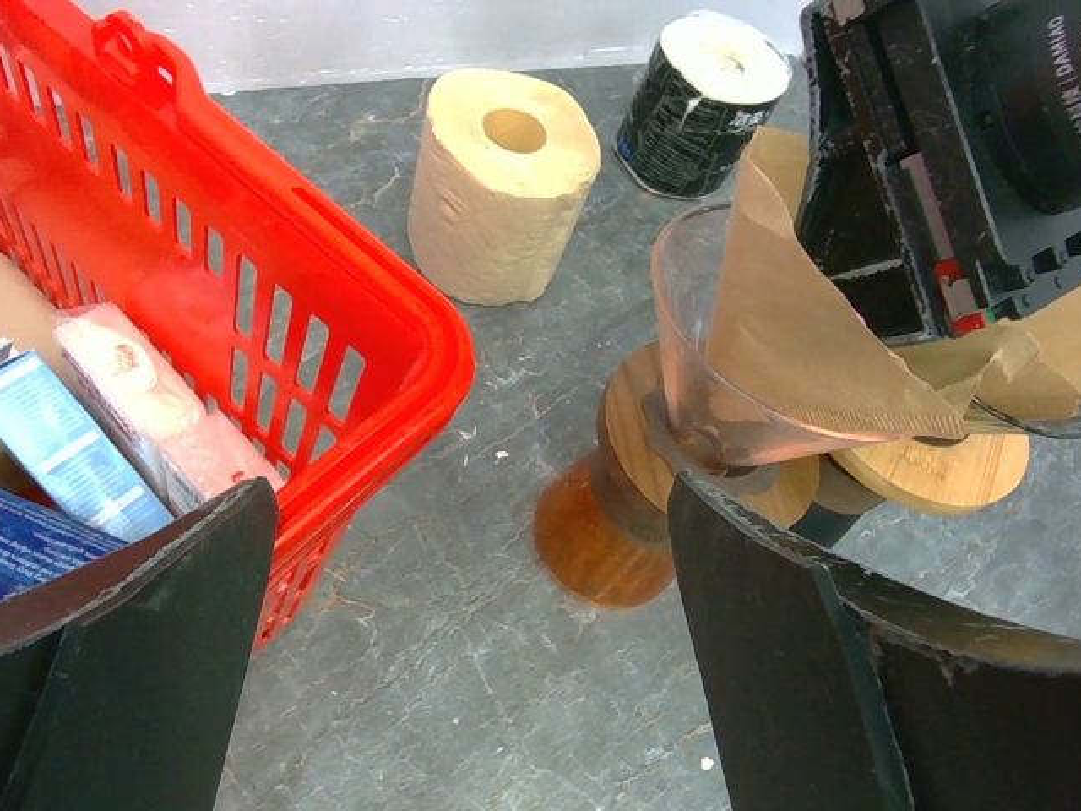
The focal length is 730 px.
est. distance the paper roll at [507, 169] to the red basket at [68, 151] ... 23.6 centimetres
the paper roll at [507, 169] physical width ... 10.6 centimetres
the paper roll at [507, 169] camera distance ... 42.4 centimetres
